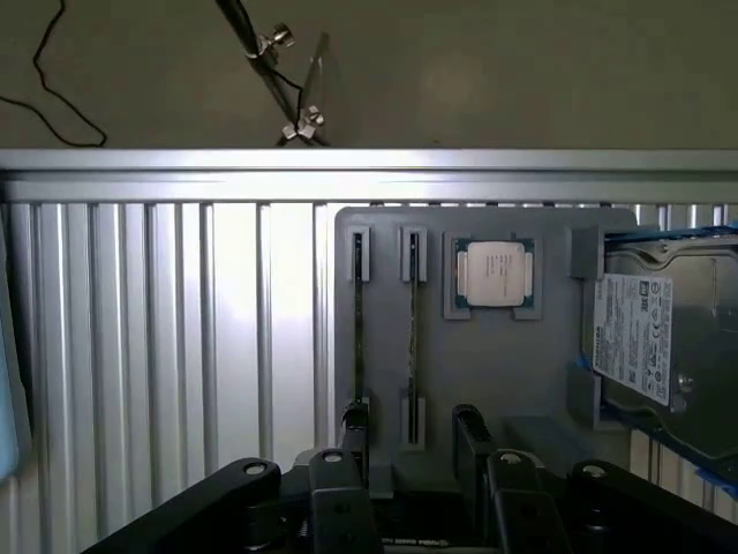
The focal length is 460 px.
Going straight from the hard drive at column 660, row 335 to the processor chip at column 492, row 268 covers four inches.
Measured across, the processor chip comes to two inches.
